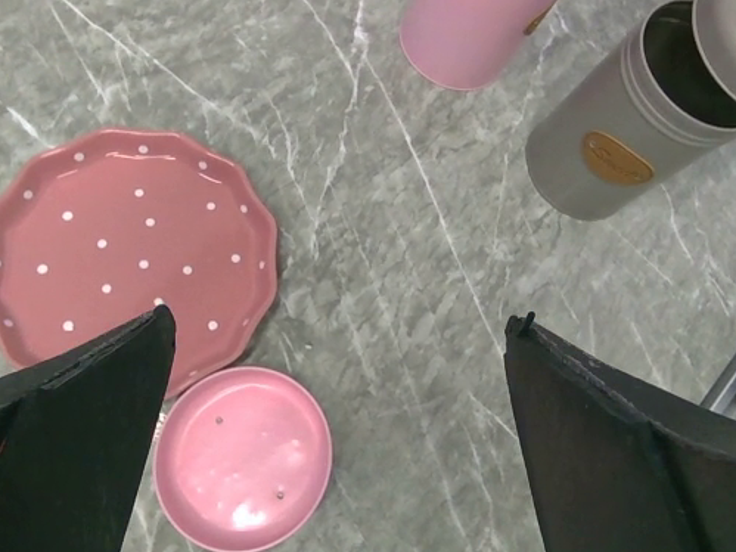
Tell me the distance between the camera and pixel (553, 346).
4.7 inches
Range to pixel (217, 303)?
16.1 inches
camera to pixel (213, 319) distance pls
15.9 inches
